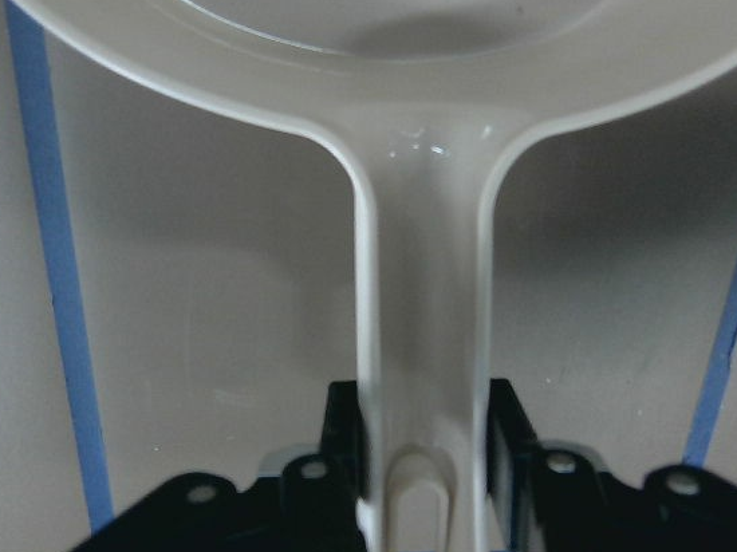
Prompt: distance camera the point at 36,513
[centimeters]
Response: Maybe 24.8 centimeters.

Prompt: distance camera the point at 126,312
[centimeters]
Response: Maybe 21.7 centimeters.

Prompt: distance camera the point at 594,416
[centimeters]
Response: Maybe 24.5 centimeters.

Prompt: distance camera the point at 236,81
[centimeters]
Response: Maybe 16.8 centimeters.

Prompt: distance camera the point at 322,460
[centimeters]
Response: Maybe 11.4 centimeters.

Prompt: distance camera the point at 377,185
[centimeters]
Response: Maybe 15.8 centimeters.

